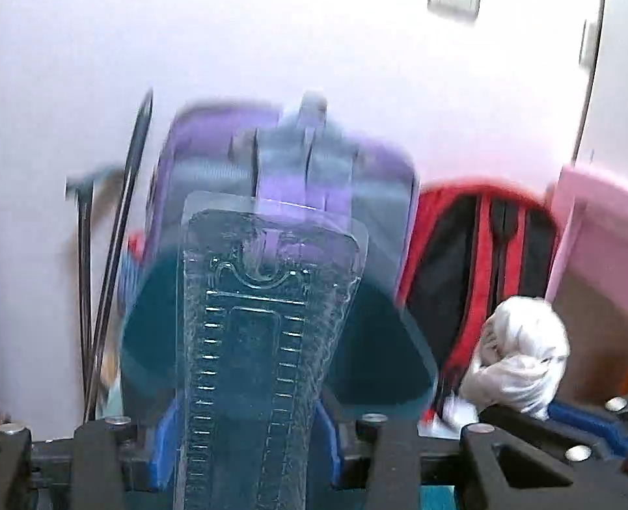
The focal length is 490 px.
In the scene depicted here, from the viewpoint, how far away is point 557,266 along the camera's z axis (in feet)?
2.50

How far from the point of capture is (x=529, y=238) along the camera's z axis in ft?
2.42

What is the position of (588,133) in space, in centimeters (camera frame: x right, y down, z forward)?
(48.6, -21.4, 74.1)

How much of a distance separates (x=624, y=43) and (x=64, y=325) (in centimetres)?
106.7

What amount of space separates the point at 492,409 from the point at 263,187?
0.37 metres

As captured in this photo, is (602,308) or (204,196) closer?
(204,196)

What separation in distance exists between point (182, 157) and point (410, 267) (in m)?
0.38

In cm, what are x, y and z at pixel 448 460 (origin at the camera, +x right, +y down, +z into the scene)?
(3.0, 4.2, 9.4)

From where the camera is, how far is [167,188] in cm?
50.4

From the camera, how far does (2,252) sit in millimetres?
694

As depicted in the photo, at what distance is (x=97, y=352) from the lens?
711mm

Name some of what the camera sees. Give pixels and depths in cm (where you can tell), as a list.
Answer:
- teal bin (387,361)
- white wad (520,361): 16.5 cm
- clear plastic blister pack (251,327)

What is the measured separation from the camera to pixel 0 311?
731 millimetres

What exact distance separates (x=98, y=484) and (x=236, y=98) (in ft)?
2.19

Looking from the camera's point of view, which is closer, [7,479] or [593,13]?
[7,479]

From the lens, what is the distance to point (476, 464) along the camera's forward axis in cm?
8.0

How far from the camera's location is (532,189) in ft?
2.60

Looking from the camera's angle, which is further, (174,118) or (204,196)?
(174,118)
